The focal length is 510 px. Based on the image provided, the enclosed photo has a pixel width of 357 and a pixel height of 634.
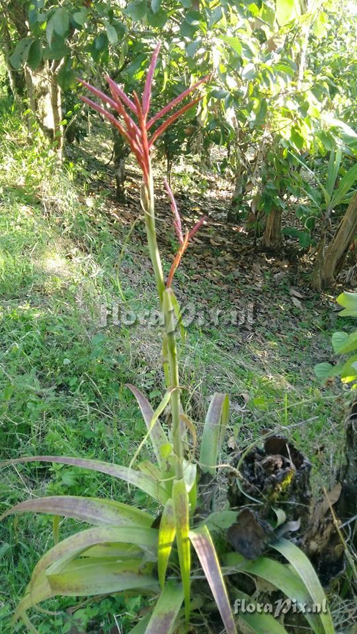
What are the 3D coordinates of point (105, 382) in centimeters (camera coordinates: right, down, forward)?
(-36, 32, 257)

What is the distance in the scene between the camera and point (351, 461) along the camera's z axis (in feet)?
4.88

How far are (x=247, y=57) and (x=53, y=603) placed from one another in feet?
9.10

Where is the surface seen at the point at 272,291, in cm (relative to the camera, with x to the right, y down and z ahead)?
(89, -24, 488)

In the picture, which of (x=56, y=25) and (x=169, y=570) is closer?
(x=169, y=570)

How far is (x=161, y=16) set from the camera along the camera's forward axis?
2418 millimetres

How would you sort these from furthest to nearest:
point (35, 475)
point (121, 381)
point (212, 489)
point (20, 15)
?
point (20, 15) > point (121, 381) > point (35, 475) > point (212, 489)

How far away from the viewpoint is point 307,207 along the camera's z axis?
5.08 meters

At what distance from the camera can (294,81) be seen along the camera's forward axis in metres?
3.95

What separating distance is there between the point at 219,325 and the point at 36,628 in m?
2.67

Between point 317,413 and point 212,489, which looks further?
point 317,413

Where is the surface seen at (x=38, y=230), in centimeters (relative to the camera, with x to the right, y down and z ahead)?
(-103, -64, 378)

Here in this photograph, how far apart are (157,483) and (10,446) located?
3.29 ft

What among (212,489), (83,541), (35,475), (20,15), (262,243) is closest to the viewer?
(83,541)

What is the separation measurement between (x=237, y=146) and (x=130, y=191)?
157cm

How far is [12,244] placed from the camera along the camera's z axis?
3500 mm

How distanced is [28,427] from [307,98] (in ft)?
9.06

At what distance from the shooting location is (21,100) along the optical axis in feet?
15.7

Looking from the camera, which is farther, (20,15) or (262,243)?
(262,243)

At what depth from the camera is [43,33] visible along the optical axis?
3453 millimetres

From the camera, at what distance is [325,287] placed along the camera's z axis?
5.09 metres

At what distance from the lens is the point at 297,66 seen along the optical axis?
4281 millimetres

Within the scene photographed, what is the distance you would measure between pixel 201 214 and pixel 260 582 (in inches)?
193
